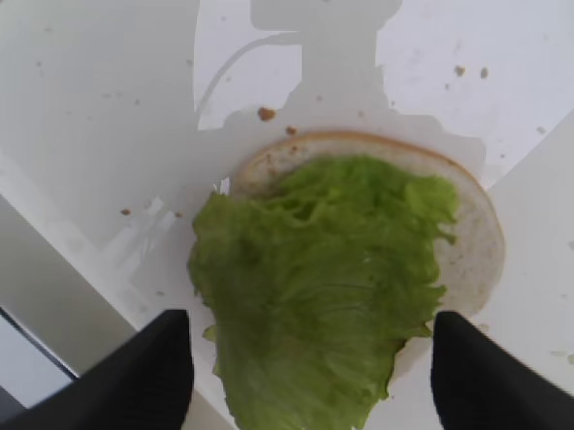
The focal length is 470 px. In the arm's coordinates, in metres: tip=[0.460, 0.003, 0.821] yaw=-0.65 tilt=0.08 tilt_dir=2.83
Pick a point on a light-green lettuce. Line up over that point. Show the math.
Light-green lettuce: at (320, 291)
Going straight down, the gripper lands at: (315, 321)
Error right in the picture ≈ 0.001 m
Error up in the picture ≈ 0.008 m
Picture right, in the arm's axes = (cos(yaw), sin(yaw)) = (cos(-0.65), sin(-0.65)) = (0.796, -0.605)
Picture up, in the arm's axes = (-sin(yaw), cos(yaw)) = (0.605, 0.796)
Move = error right × picture right + error up × picture up = 0.001 × (0.796, -0.605) + 0.008 × (0.605, 0.796) = (0.006, 0.006) m
Target = tip + move = (0.460, 0.003) + (0.006, 0.006) = (0.466, 0.009) m
Length of the move = √(0.006² + 0.006²) = 0.008 m
Lined up already (within 0.02 m)? 0.008 < 0.02, so yes
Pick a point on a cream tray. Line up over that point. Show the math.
Cream tray: at (543, 117)
Going straight down, the gripper lands at: (315, 321)
Error right in the picture ≈ 0.062 m
Error up in the picture ≈ 0.050 m
Picture right, in the arm's axes = (cos(yaw), sin(yaw)) = (cos(-0.65), sin(-0.65)) = (0.796, -0.605)
Picture up, in the arm's axes = (-sin(yaw), cos(yaw)) = (0.605, 0.796)
Move = error right × picture right + error up × picture up = 0.062 × (0.796, -0.605) + 0.050 × (0.605, 0.796) = (0.080, 0.002) m
Target = tip + move = (0.460, 0.003) + (0.080, 0.002) = (0.540, 0.005) m
Length of the move = √(0.080² + 0.002²) = 0.080 m
Lined up already (within 0.02 m)? 0.080 ≥ 0.02, so no
